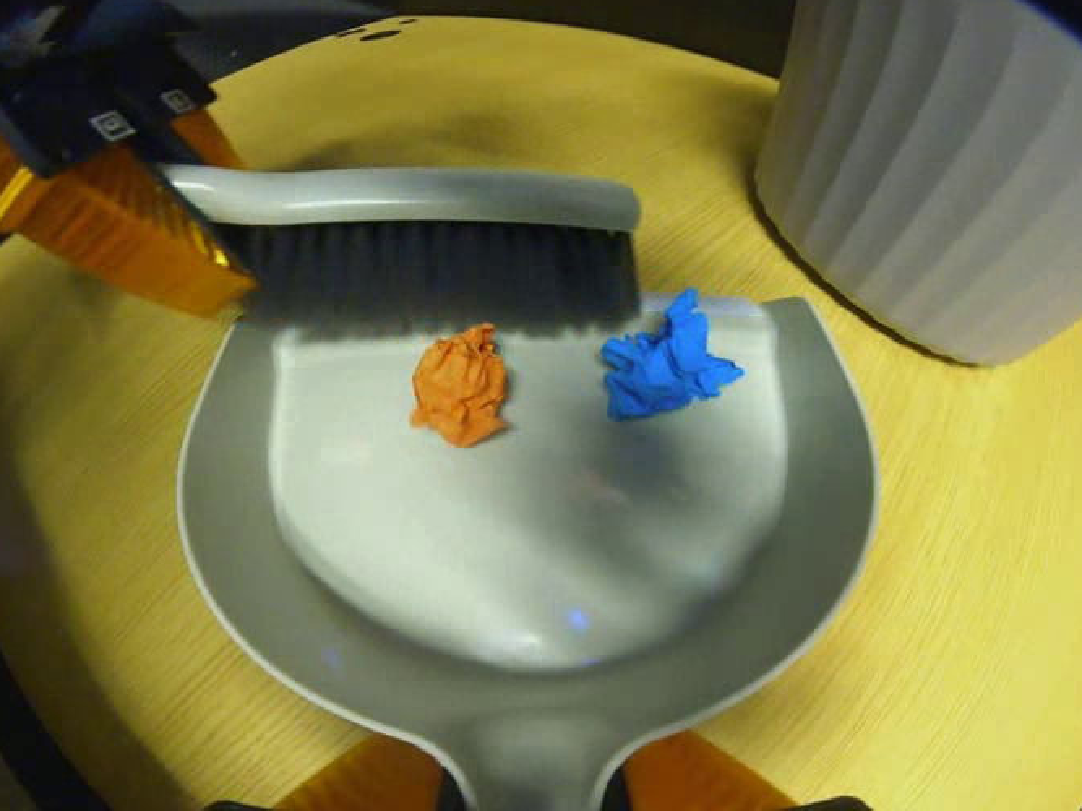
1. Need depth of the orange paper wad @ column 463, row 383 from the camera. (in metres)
0.18
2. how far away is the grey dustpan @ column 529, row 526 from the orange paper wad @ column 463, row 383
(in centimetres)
6
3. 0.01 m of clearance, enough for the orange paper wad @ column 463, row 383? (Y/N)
N
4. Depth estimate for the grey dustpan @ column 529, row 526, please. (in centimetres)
18
